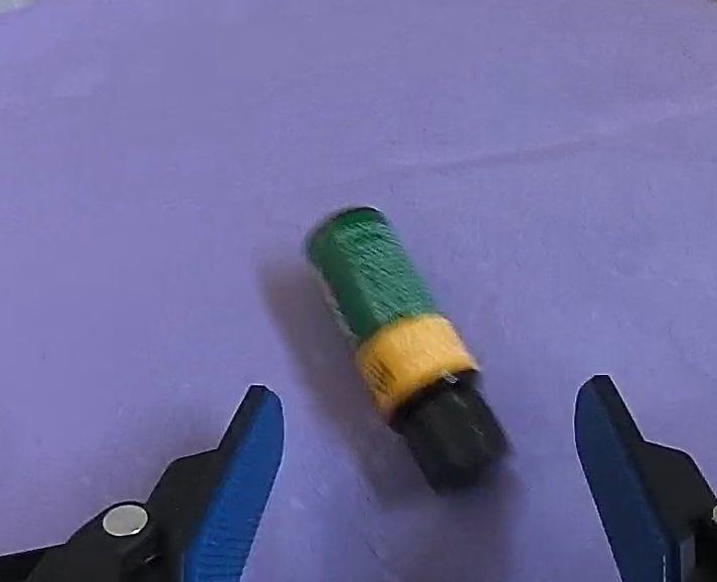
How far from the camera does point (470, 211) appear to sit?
17.8cm

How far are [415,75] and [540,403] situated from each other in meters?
0.138

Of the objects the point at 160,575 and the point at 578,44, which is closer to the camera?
the point at 160,575

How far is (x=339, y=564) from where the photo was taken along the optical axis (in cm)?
12.0

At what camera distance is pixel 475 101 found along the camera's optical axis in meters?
0.212

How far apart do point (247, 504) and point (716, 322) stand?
0.128 m

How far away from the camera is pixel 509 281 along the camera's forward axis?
0.162 meters

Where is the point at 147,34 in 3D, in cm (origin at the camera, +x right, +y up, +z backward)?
(-10.1, 11.6, -25.7)

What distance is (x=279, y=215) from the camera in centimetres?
18.2

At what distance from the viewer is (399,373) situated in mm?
126

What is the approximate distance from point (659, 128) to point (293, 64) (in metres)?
0.143

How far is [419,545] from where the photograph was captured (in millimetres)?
121

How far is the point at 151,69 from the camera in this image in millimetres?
237

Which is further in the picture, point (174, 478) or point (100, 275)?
point (100, 275)

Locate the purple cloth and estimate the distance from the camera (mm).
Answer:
[16, 223], 187 mm

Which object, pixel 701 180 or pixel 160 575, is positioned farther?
pixel 701 180

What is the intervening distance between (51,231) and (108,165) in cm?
3.3

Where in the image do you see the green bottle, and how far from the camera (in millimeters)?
(394,327), 131 millimeters

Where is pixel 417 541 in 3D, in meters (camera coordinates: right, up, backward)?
(0.011, -0.053, -0.122)
